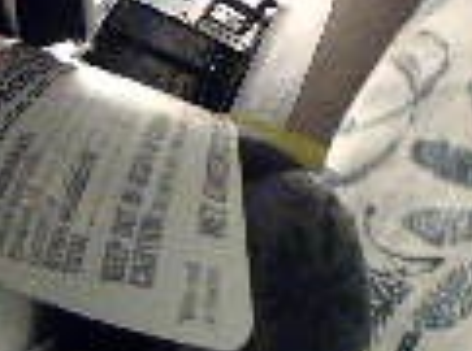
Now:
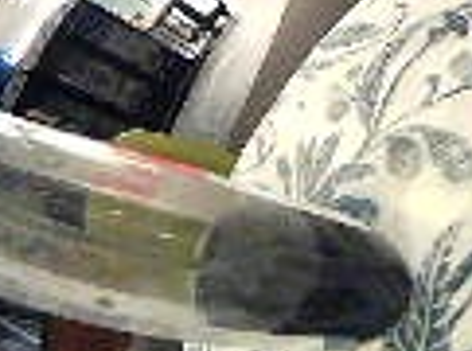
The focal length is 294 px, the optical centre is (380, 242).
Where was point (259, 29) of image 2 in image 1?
[309, 17]
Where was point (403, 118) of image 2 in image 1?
out of view
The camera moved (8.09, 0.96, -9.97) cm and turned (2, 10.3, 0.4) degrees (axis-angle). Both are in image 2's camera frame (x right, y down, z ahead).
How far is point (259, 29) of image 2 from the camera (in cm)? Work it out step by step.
Match in image 1: (309, 17)
Lens distortion: too large to triangulate
Depth by eye ≈ 221.4 cm
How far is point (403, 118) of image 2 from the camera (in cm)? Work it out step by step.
Match in image 1: out of view, so can't triangulate
Depth by eye ≈ 14.2 cm
